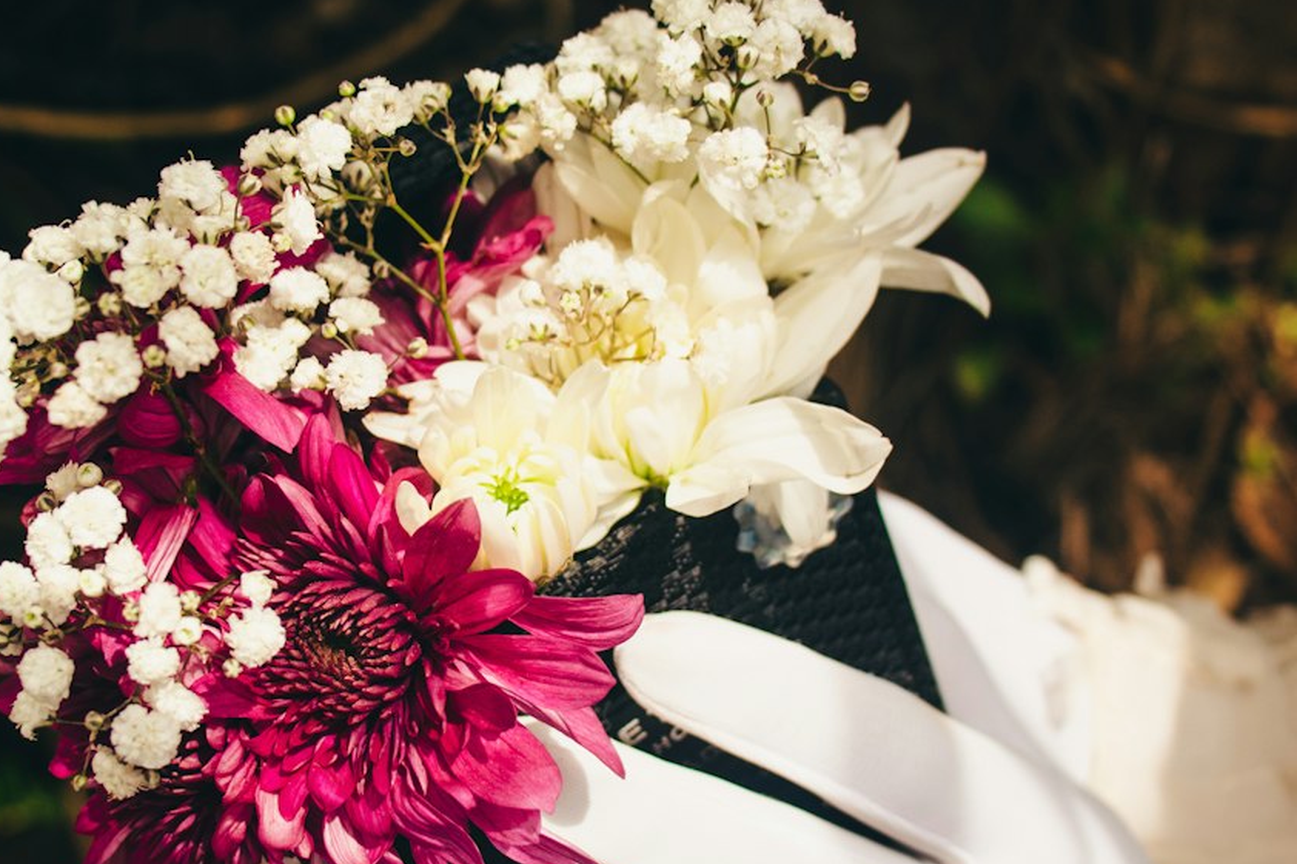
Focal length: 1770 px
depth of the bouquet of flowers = 285 mm
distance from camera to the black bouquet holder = 321 mm
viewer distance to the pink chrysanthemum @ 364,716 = 278 mm
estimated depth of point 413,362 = 305 mm
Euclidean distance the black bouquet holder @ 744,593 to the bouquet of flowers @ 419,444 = 71 mm
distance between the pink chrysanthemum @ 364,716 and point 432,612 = 20 mm
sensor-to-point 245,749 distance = 279 mm
